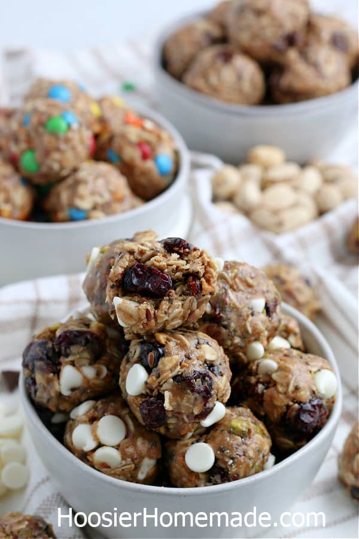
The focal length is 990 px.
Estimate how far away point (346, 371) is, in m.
0.46
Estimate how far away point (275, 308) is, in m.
0.37
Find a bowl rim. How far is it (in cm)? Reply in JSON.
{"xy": [205, 488], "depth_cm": 33.7}
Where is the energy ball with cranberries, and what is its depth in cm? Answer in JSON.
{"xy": [159, 285], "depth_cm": 32.7}
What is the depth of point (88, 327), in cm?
36.4
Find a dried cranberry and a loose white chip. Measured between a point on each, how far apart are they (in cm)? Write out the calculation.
Dried cranberry: pixel (146, 281), depth: about 32.7 cm
Loose white chip: pixel (136, 380), depth: about 33.2 cm
Offset in the image plane: about 3.4 cm
Depth offset = 33.2 - 32.7 = 0.5 cm
Total distance = sqrt(offset in the image plane^2 + depth offset^2) = sqrt(3.4^2 + 0.5^2) = 3.4 cm
